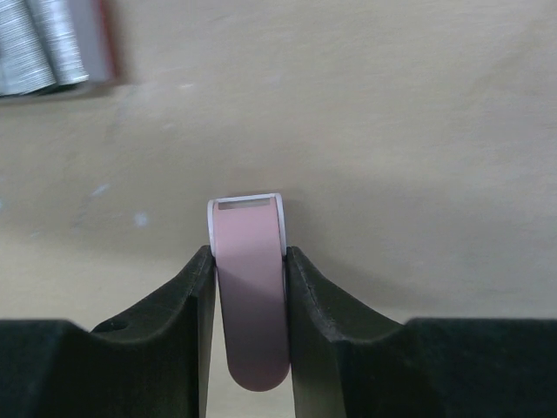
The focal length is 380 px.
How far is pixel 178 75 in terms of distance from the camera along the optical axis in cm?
14.6

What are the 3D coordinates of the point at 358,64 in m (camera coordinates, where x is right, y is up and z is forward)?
(0.029, 0.053, 0.141)

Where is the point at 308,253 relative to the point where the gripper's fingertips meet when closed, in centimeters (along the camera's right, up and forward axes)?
(2.4, -0.1, 1.3)

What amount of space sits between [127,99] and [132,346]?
0.432 feet

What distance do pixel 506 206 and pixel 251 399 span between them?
0.470ft

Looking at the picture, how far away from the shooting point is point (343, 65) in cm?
14.2

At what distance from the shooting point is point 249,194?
157mm

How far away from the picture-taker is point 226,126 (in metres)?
0.150

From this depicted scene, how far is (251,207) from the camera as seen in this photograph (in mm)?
132

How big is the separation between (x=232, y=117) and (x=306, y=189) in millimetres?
41

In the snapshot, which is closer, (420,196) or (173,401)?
(173,401)

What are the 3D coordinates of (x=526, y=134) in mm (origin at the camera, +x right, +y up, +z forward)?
(91, 27, 144)

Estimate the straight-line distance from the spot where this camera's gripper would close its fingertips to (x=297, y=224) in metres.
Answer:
0.024

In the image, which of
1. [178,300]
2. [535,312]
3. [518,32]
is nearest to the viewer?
[178,300]

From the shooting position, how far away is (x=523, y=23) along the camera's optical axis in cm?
13.4

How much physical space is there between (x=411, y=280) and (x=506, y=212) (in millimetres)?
45

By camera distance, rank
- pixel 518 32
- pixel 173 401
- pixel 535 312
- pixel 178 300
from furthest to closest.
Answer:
pixel 535 312, pixel 518 32, pixel 178 300, pixel 173 401

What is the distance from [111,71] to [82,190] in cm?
5.3

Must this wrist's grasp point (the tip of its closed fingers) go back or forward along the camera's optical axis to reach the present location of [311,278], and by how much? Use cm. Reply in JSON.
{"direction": "back", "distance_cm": 4.2}

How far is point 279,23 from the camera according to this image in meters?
0.139

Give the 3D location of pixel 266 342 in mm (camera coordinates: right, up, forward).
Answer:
(-4, -45, 127)

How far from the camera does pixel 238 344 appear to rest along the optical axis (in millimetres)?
127

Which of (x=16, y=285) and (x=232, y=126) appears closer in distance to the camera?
(x=232, y=126)

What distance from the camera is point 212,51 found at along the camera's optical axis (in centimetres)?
14.3

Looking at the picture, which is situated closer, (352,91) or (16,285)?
(352,91)

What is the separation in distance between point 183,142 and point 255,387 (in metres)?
0.097

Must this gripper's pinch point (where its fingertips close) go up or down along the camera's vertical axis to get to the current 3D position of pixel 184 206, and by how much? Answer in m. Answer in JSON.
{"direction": "up", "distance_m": 0.019}
